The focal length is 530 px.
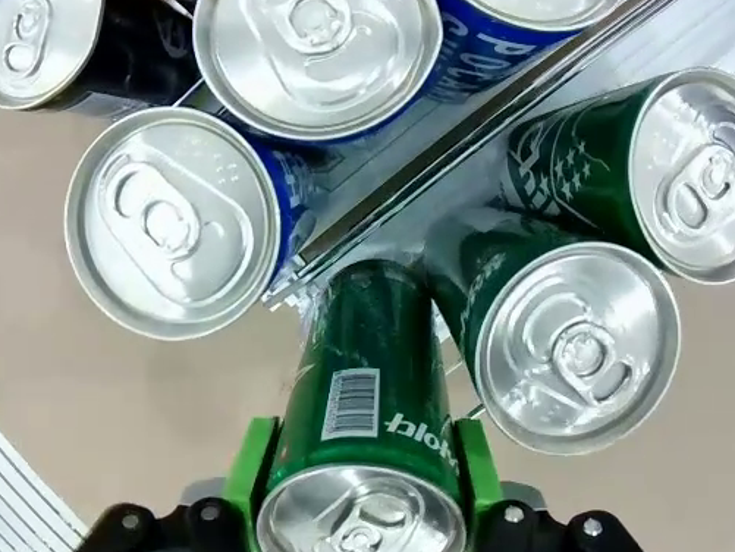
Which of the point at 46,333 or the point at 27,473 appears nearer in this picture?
the point at 46,333

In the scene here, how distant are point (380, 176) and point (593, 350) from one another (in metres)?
0.15

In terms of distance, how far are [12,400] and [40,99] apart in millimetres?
243

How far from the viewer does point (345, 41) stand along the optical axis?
99 mm

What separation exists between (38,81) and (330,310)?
0.12 meters

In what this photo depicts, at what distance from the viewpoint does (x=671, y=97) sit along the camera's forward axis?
0.10 meters

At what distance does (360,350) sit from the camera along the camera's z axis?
5.55 inches

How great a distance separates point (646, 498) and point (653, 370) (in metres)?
0.23

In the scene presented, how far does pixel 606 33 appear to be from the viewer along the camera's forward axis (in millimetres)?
223

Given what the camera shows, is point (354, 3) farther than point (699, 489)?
No

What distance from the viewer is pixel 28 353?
26.8 cm

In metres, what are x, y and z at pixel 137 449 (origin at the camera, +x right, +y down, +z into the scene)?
(-0.136, 0.102, 0.279)

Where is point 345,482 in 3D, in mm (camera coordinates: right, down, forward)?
(-4, 42, 102)

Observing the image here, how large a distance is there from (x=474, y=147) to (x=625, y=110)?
12.8 centimetres

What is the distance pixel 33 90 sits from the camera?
117mm

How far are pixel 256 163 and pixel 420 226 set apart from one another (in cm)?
14.7

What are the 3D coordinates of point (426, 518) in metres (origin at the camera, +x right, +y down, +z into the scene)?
(0.013, 0.052, 0.105)

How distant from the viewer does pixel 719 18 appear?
217 mm

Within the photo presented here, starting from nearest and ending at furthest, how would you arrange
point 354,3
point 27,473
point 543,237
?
point 354,3
point 543,237
point 27,473

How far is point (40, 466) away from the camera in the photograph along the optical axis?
0.928 feet

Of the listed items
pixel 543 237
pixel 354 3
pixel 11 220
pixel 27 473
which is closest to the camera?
pixel 354 3

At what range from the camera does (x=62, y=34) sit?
4.41 inches
